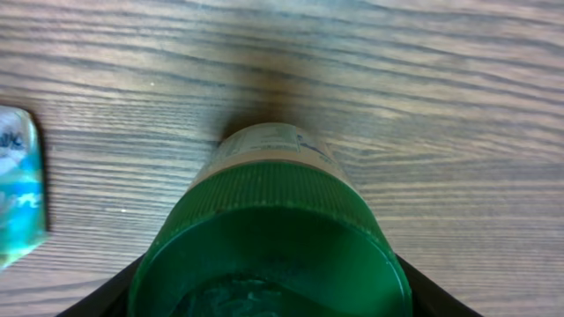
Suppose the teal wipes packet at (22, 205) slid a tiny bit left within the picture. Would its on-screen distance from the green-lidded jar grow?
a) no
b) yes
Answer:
b)
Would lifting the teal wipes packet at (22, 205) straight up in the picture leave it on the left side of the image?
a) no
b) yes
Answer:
b)
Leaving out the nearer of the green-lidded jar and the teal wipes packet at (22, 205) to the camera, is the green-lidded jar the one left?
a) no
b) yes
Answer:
a)
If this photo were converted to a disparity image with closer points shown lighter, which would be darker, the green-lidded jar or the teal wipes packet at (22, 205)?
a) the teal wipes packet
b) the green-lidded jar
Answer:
a)
